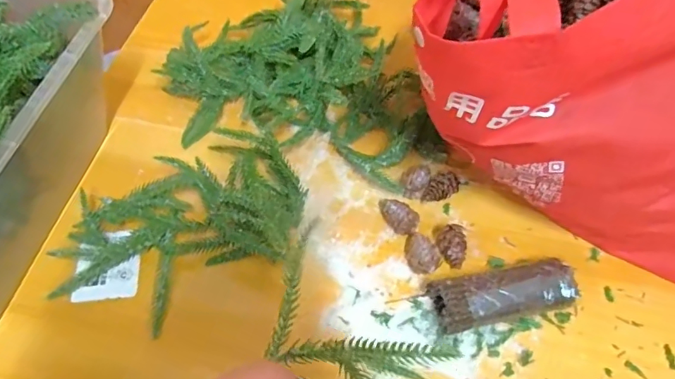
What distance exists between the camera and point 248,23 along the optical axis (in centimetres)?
51.9

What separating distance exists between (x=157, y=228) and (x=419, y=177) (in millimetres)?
222

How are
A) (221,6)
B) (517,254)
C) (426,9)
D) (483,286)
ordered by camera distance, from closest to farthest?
(426,9), (483,286), (517,254), (221,6)

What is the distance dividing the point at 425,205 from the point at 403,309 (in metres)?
0.10

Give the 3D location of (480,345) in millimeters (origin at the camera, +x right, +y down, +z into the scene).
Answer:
(106, 116, 362)

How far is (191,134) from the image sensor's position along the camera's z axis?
464 millimetres

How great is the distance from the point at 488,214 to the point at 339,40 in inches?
8.43

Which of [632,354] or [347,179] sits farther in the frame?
[347,179]

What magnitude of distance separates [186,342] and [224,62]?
270 mm

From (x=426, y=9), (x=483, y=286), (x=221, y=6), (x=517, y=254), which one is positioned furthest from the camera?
(x=221, y=6)

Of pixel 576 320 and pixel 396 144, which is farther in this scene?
pixel 396 144

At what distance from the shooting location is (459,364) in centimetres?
35.4

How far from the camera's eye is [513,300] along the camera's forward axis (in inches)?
14.18

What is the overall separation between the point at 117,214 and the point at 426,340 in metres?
0.26

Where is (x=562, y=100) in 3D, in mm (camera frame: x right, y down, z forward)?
(143, -57, 309)

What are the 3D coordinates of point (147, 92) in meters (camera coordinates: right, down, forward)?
(-0.194, -0.099, 0.499)

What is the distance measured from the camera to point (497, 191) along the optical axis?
0.44 m

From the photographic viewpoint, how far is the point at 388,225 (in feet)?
1.36

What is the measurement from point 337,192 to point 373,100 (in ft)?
0.33

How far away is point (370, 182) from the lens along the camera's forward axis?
439mm

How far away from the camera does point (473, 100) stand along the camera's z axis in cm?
29.1

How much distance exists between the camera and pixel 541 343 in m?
0.36

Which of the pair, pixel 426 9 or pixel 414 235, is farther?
pixel 414 235
